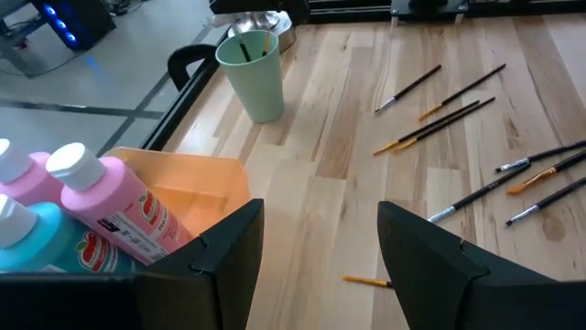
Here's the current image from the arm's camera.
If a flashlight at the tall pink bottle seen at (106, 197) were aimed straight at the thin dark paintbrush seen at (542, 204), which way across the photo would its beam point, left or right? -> Right.
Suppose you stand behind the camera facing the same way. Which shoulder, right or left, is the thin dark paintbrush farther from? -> Left.
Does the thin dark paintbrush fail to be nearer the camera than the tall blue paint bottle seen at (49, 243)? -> Yes.
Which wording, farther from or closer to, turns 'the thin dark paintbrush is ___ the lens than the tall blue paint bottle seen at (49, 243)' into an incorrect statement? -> Closer to.
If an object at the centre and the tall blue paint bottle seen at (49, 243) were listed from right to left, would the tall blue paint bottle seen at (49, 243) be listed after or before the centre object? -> After.
